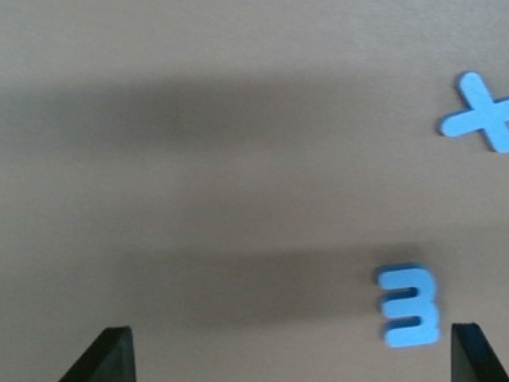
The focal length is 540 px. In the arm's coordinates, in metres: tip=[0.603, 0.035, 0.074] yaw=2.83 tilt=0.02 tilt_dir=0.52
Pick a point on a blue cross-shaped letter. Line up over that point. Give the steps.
Blue cross-shaped letter: pixel (485, 115)
Where the gripper would land: (305, 248)
Gap right in the image ≈ 0.077 m
Gap up in the image ≈ 0.059 m
Image right, in the arm's axes = (cos(yaw), sin(yaw)) = (cos(2.83), sin(2.83)) = (-0.952, 0.307)
Image up, in the arm's axes = (-sin(yaw), cos(yaw)) = (-0.307, -0.952)
Move = gap right × image right + gap up × image up = 0.077 × (-0.952, 0.307) + 0.059 × (-0.307, -0.952) = (-0.091, -0.033) m
New position = tip + move = (0.603, 0.035) + (-0.091, -0.033) = (0.512, 0.002) m
Length of the move = √((-0.091)² + (-0.033)²) = 0.097 m
Lined up before the move (within 0.02 m)? 0.097 ≥ 0.02, so no
